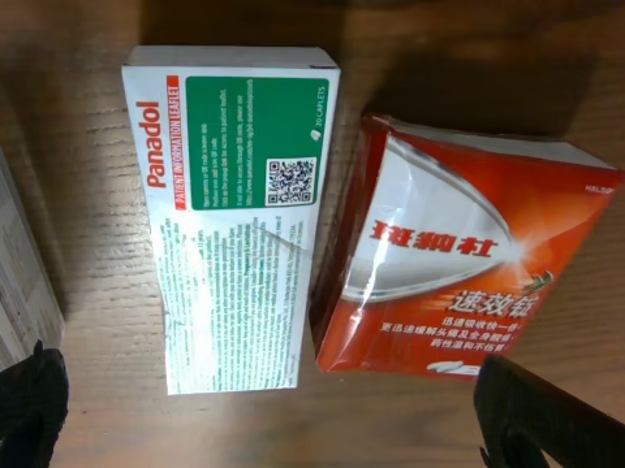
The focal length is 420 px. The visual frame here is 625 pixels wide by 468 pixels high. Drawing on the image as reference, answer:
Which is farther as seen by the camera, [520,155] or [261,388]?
[261,388]

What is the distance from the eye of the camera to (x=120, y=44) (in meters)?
0.110

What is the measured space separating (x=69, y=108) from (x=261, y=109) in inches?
2.39

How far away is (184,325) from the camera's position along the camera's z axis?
5.21 inches

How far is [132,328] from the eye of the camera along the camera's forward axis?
168 mm

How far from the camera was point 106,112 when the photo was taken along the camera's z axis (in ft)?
0.391

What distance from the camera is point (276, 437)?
230mm

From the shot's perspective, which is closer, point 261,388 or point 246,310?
point 246,310

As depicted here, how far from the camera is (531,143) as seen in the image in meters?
0.139

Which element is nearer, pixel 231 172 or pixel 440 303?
pixel 231 172

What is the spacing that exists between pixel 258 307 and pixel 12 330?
7.8cm

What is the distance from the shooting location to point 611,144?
15.6cm

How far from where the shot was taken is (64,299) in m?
0.155

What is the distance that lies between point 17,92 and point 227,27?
6.3cm

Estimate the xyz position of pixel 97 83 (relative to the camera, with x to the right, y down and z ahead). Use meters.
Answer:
(-0.062, -0.043, 0.114)

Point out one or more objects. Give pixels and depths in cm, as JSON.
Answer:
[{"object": "Panadol box", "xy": [232, 222], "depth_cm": 11.4}]

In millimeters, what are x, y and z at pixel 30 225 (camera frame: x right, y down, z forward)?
(-97, -3, 135)

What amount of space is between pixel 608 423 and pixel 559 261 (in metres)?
0.075
